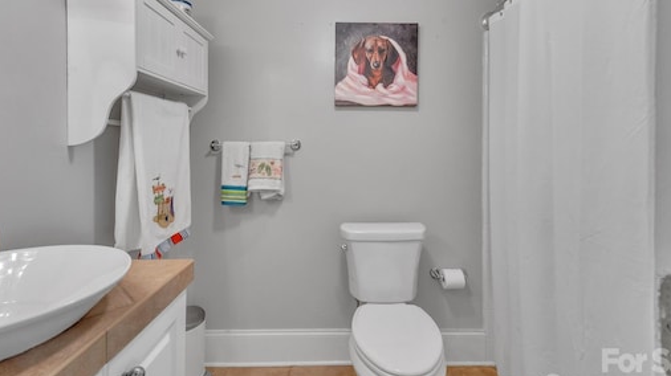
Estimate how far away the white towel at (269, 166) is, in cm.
185.2
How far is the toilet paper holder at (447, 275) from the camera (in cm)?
189.7
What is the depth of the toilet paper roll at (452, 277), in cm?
182.8
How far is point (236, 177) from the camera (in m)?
1.85
